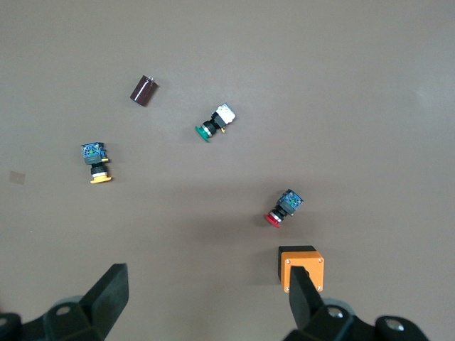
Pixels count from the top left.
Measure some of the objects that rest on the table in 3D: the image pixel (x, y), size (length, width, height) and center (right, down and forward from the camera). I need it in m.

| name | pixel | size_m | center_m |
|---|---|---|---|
| dark brown cylindrical capacitor | [141, 94] | [0.053, 0.030, 0.026] | [-0.161, -0.154, 0.533] |

